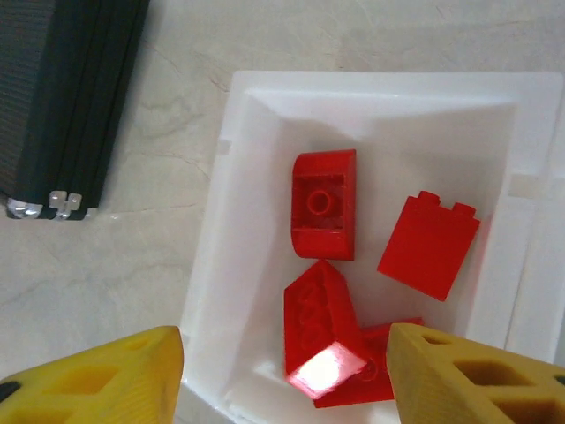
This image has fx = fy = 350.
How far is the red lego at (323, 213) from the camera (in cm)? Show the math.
Physical size: about 5.9 cm
Opposite edges: (323, 152), (323, 258)
Size in pixels = 258 - 152 = 106 px
Depth = focal length * physical size / size in pixels = 350 * 5.9 / 106 = 19.5 cm
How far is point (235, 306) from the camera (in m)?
0.18
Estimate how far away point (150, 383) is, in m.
0.07
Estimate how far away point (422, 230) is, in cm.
15.6
